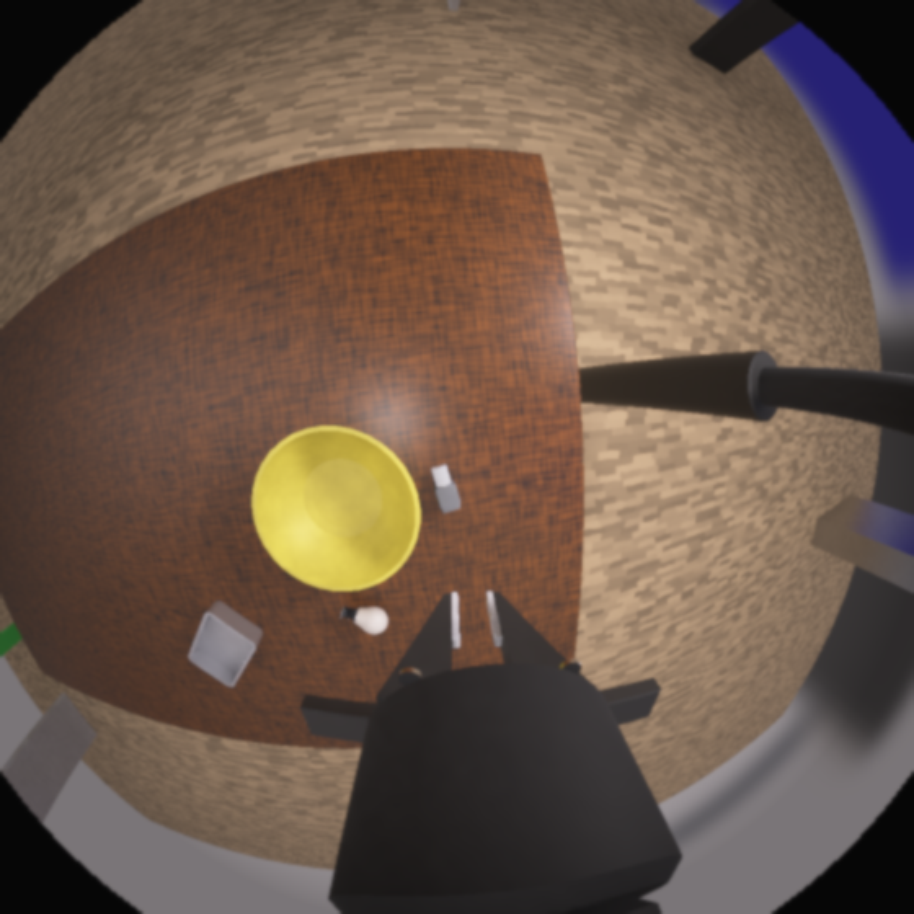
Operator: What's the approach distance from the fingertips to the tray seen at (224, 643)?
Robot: Around 0.125 metres
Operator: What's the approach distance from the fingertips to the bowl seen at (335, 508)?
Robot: Around 0.137 metres
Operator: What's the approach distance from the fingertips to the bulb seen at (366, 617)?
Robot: Around 0.126 metres
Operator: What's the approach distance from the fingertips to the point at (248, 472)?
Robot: Around 0.130 metres
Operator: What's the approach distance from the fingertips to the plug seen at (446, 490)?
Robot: Around 0.138 metres
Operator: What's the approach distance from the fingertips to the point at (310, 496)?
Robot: Around 0.134 metres
